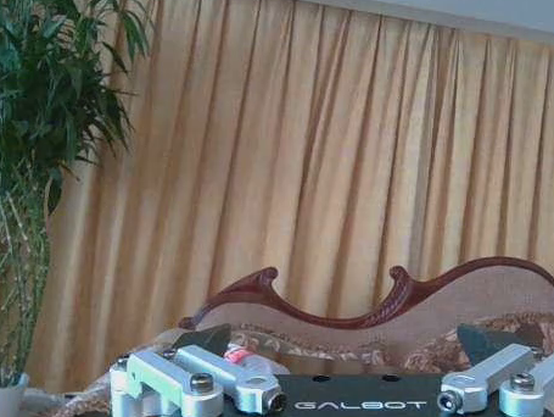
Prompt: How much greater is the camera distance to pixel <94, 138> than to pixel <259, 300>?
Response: It's 0.31 m deeper.

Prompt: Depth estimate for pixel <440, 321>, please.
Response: The camera is 1.98 m from pixel <440, 321>.

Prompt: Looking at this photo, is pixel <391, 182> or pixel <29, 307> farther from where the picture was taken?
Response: Pixel <391, 182> is more distant.

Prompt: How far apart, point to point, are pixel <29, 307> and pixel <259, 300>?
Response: About 0.90 m, straight-line.

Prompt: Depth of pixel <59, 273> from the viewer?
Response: Around 2.60 m.

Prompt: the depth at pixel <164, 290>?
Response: 2.62 m or so.

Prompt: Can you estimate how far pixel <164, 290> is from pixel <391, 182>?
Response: Just about 1.36 m.

